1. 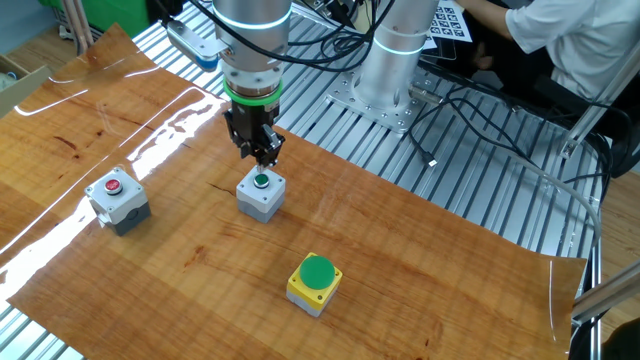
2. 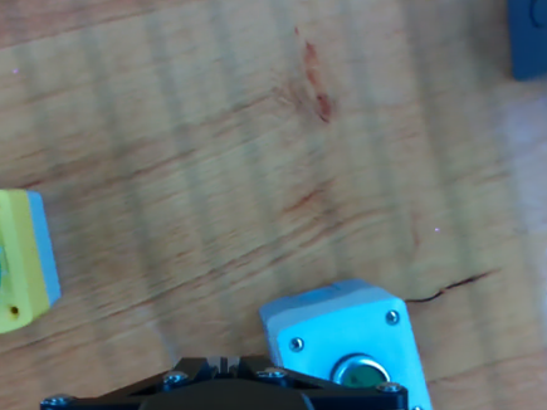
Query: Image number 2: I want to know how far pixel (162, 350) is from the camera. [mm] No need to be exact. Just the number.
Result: 357
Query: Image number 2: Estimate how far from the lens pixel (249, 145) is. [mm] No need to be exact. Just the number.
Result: 364
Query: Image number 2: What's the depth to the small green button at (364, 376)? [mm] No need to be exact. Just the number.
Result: 292
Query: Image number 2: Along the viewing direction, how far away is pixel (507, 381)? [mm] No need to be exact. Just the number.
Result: 394
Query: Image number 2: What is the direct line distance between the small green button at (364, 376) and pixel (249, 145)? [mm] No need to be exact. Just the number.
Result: 157
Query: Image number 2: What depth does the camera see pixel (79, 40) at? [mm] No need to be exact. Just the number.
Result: 345
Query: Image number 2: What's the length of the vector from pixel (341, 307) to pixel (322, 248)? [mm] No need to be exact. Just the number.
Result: 71
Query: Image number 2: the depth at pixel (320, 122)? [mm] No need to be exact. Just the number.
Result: 370
